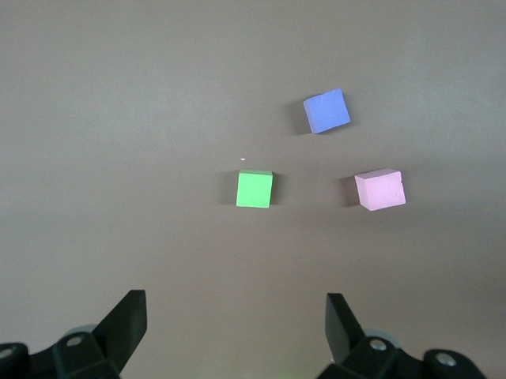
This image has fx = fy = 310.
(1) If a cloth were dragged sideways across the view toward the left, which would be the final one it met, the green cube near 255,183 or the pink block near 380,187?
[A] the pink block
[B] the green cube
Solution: B
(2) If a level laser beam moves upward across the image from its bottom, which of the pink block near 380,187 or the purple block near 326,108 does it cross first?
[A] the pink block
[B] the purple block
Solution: A
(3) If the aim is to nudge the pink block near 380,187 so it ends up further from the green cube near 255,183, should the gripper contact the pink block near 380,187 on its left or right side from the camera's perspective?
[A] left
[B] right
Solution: A
